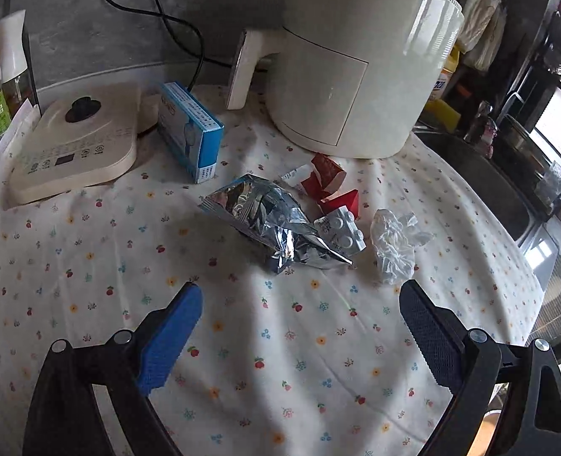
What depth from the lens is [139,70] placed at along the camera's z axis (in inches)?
12.34

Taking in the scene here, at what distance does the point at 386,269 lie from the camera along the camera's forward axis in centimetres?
20.9

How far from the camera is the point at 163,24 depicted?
0.27m

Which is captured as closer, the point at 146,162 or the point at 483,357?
the point at 483,357

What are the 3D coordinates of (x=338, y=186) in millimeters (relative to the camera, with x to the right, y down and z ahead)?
(58, -42, 252)

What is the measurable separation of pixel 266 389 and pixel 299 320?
60 millimetres

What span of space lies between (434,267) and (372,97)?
0.646 ft

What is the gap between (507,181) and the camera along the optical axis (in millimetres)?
465

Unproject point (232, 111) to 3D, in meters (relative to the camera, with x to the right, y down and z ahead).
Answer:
(-0.068, -0.157, 0.324)

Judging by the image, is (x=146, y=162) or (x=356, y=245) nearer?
(x=356, y=245)

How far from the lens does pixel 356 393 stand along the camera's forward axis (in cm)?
15.2

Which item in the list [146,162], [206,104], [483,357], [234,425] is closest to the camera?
[483,357]

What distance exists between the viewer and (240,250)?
0.667 ft

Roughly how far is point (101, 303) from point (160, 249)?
0.07 metres

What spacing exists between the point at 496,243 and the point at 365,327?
0.841 feet

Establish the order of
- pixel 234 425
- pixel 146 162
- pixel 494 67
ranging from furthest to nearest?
pixel 494 67
pixel 146 162
pixel 234 425

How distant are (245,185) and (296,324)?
0.11m

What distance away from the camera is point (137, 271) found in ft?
0.59

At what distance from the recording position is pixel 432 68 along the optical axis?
22.7 cm

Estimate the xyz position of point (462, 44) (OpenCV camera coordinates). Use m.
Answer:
(0.437, -0.443, 0.387)

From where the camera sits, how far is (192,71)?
0.36 metres

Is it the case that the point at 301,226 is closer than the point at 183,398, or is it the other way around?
the point at 183,398

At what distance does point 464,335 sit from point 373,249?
0.17 metres
